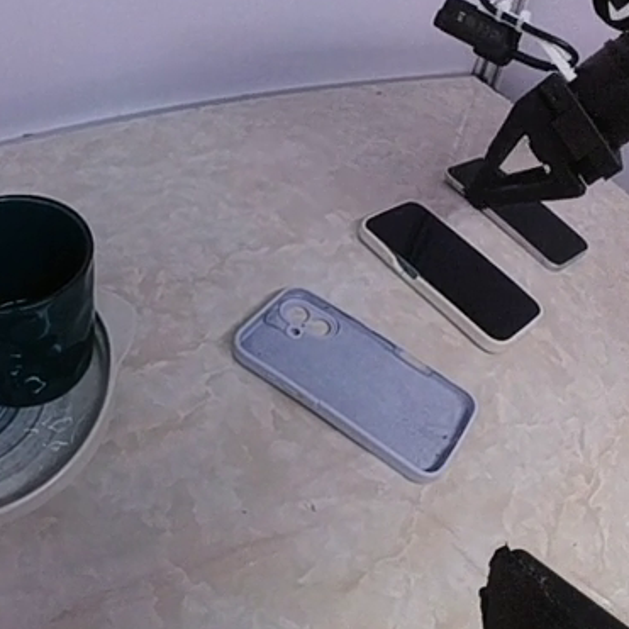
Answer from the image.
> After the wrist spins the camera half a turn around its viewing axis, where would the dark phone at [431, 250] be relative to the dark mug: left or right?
Left
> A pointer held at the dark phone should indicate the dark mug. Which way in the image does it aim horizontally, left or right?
Left
